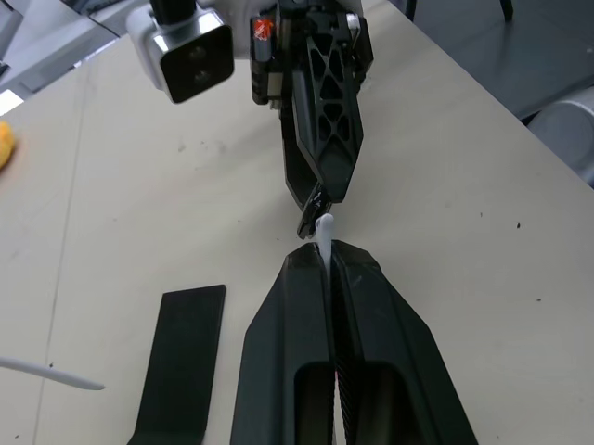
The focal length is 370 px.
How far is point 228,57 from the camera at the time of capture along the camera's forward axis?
7.26 inches

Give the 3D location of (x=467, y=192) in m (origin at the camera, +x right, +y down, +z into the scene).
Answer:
(0.104, -0.018, 0.222)

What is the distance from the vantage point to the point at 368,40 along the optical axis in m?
0.186

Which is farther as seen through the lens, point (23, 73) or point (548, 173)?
point (23, 73)

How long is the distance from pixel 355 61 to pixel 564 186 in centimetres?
13.5

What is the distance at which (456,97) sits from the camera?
26.6 centimetres

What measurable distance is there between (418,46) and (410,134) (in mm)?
104

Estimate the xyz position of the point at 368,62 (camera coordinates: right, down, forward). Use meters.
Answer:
(0.037, -0.082, 0.188)

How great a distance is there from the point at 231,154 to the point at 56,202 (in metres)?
0.259

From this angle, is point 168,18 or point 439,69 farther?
point 439,69

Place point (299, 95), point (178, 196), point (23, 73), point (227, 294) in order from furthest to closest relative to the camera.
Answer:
point (23, 73) → point (178, 196) → point (227, 294) → point (299, 95)

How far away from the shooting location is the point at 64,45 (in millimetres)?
902

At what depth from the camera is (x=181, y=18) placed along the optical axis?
16.6 cm

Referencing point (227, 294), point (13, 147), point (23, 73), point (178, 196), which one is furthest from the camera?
point (23, 73)

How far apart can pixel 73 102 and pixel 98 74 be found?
0.065 m

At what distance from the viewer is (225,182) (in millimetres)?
324

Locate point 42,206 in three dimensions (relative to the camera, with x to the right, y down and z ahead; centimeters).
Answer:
(-31.8, -2.0, 45.5)

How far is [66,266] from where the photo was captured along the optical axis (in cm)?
36.4

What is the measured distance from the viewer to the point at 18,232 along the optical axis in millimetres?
447

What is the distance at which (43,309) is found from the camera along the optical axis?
1.127 feet

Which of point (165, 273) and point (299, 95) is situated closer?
point (299, 95)

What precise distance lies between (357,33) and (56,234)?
1.281 ft
